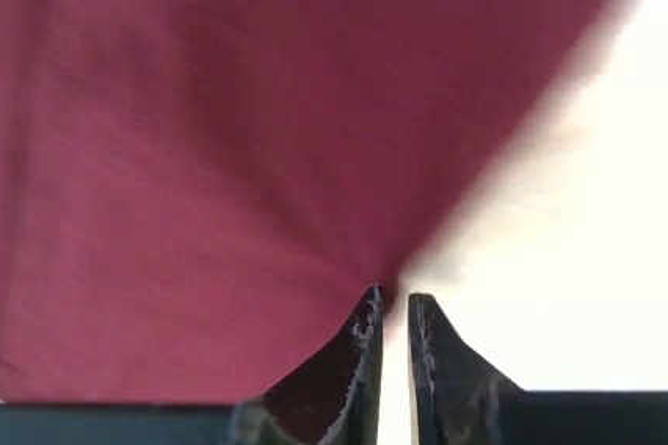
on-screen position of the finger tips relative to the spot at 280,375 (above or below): Above.
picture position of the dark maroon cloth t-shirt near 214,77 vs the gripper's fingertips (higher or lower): Higher.
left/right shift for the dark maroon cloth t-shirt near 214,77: Left by 4 centimeters.
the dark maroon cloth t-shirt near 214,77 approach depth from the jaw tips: 3 centimeters.
